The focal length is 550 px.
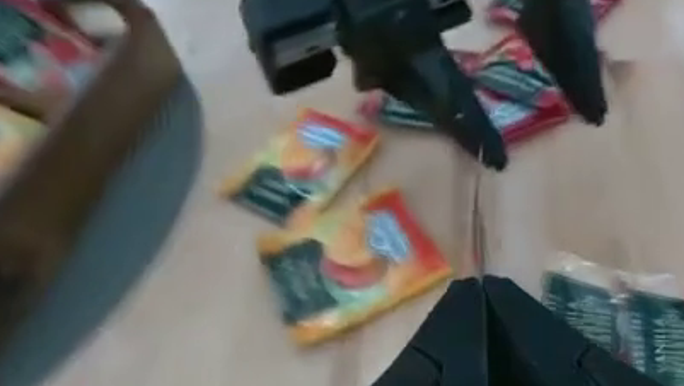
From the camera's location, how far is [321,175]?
308mm

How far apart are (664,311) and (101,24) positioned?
15.12 inches

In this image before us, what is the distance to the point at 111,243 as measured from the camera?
310 mm

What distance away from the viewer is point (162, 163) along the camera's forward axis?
0.346m

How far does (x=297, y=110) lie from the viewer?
352mm

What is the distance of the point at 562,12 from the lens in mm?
214

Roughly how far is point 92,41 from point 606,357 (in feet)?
1.314

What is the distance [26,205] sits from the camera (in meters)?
0.292

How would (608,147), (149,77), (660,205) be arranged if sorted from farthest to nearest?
(149,77)
(608,147)
(660,205)

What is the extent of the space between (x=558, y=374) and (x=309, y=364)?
183mm

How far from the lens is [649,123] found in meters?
0.276

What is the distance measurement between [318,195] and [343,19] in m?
0.114

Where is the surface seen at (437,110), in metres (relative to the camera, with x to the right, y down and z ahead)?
(0.038, -0.032, 0.213)

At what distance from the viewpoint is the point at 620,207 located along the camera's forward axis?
247 millimetres

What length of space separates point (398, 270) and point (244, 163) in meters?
0.123

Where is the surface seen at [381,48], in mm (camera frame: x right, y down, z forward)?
(15, -54, 209)

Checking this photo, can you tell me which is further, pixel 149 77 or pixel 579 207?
pixel 149 77

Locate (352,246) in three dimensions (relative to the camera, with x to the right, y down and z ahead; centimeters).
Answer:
(0.6, 2.6, 26.9)

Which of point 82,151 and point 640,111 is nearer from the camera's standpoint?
point 640,111

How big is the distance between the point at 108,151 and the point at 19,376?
12.9 centimetres

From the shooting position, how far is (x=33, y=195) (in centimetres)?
29.5

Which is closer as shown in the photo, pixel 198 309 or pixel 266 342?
pixel 266 342

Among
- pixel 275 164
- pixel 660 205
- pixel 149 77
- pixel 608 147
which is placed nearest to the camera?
pixel 660 205
